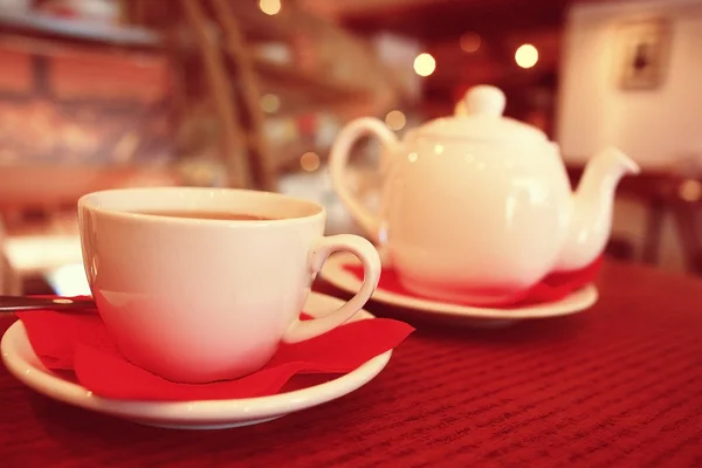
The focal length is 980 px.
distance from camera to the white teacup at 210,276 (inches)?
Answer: 16.4
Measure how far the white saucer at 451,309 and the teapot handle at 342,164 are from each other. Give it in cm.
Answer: 13.9
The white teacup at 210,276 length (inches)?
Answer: 5.0
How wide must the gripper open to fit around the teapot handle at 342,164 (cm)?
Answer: 4.2
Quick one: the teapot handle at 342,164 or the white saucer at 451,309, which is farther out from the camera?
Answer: teapot handle
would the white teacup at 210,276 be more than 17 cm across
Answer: no
